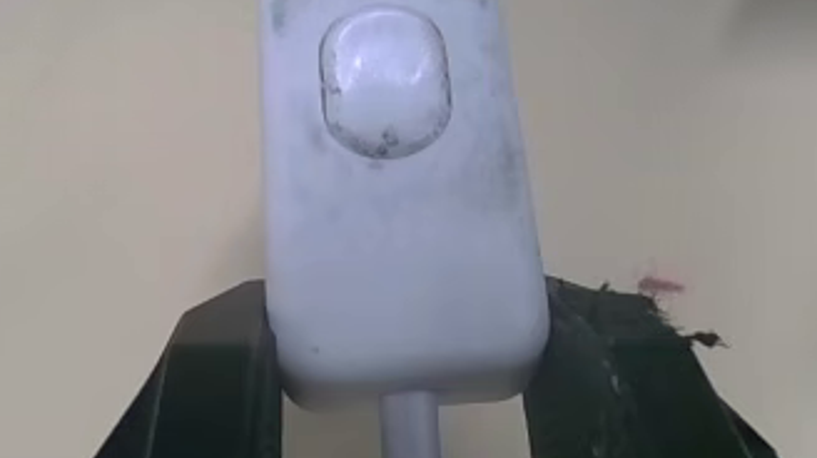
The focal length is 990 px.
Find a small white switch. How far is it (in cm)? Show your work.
Pixel: (392, 143)
Opposite edges: (323, 87), (447, 79)
Size in pixels = sqrt((447 - 323)**2 + (87 - 79)**2) = 124 px
Physical size ~ 1.1 cm
Distance from the camera = focal length * physical size / size in pixels = 990 * 1.1 / 124 = 8.8 cm
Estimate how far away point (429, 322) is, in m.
0.08
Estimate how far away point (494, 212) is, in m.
0.08
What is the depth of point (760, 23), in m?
0.19
